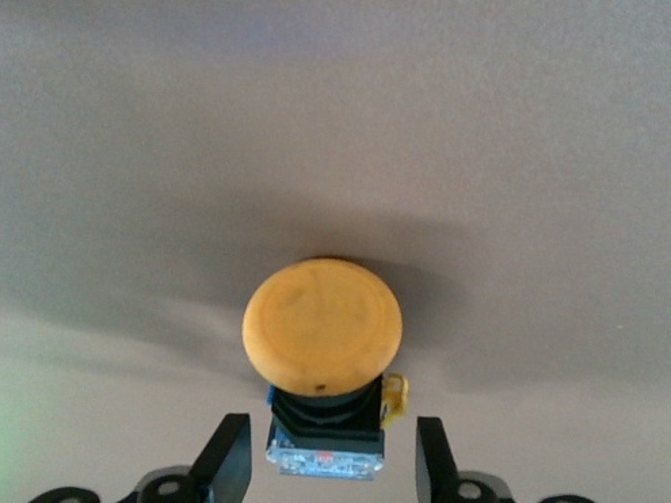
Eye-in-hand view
Camera-to-surface at (147, 125) range? Round it.
Answer:
roughly 0.12 metres
Tell me how far into the scene the surface at (266, 138) sits, measured from the camera. Round it.
Answer:
roughly 0.12 metres
How far is the button @ (323, 327) from me, looking through this camera? Round it.
Answer:
roughly 0.12 metres
Relative to the camera, is the surface at (435, 80) nearer than the surface at (198, 223)?
Answer:
yes
